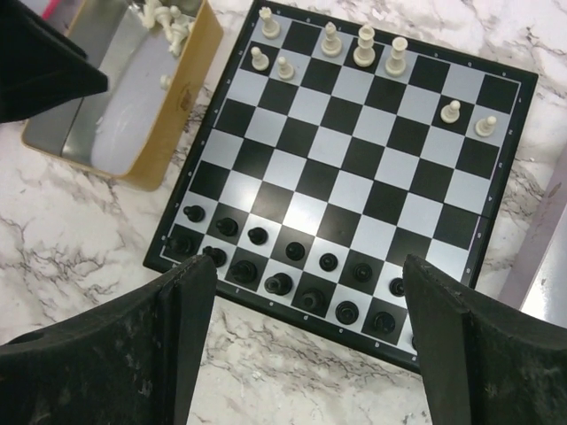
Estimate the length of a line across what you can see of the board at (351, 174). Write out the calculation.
Actual size ≈ 27.9 cm
Opposite edges: (205, 117), (491, 230)
Size in the image = √((491 − 205)² + (230 − 117)²) = 308 px
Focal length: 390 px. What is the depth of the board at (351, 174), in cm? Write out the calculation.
Depth = focal length × actual size ÷ size in the image = 390 × 27.9 ÷ 308 = 35.3 cm
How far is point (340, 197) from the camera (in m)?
0.341
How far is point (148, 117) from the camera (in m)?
0.388
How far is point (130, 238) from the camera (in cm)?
37.1
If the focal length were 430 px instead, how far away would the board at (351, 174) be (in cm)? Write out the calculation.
Depth = focal length × actual size ÷ size in the image = 430 × 27.9 ÷ 308 = 39.0 cm
